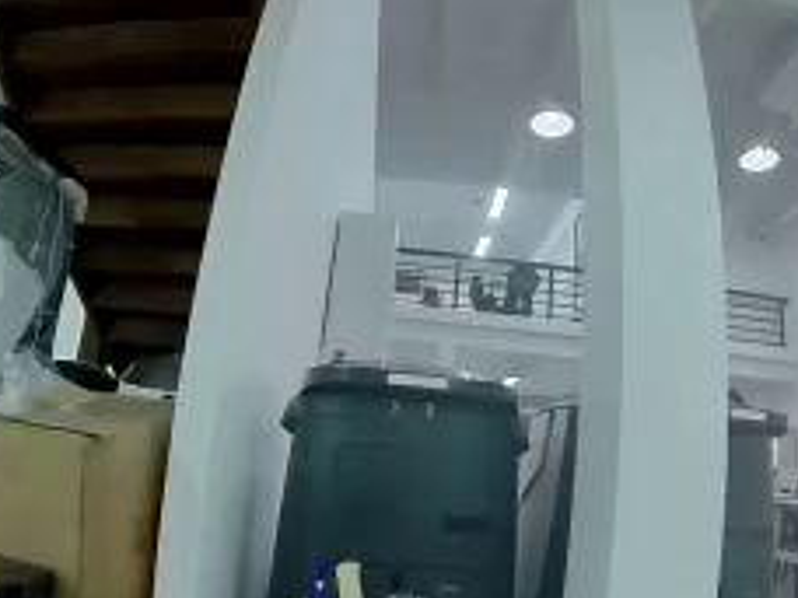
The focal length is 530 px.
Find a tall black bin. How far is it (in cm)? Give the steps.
Pixel: (400, 466)
Edges: (284, 494), (515, 508)
Size in the image = sqrt((515 - 284)^2 + (508 - 494)^2) = 231 px
True size ≈ 53.8 cm
Distance from the camera = focal length * true size / size in the image = 530 * 53.8 / 231 = 123.4 cm
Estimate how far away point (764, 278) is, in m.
5.37
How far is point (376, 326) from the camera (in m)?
2.36
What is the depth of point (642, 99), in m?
0.97
